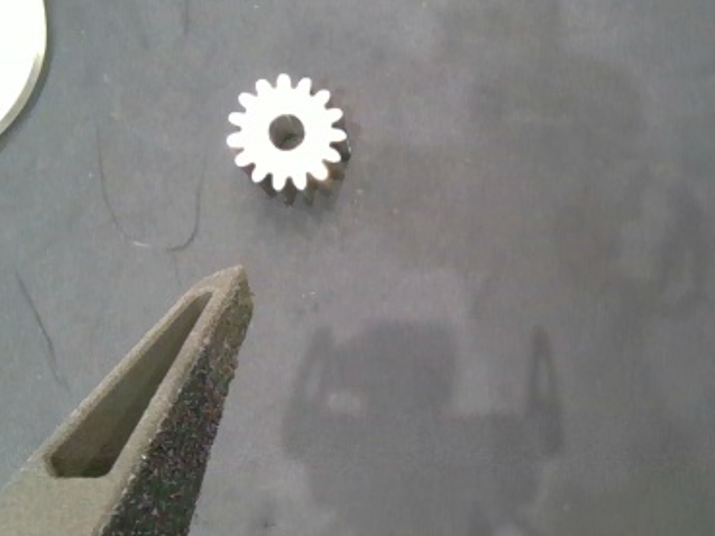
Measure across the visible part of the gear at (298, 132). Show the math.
Physical size ≈ 4.7 cm
Endpoints: (235, 132), (345, 132)
Size in the image = 345 − 235 = 110 px
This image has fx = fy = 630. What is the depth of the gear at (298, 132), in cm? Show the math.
Distance from the camera = focal length × physical size ÷ size in the image = 630 × 4.7 ÷ 110 = 26.9 cm
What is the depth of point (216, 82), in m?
0.295
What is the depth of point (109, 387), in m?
0.091
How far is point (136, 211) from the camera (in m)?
0.293
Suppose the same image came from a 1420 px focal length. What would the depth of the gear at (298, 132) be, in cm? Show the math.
Distance from the camera = focal length × physical size ÷ size in the image = 1420 × 4.7 ÷ 110 = 60.7 cm
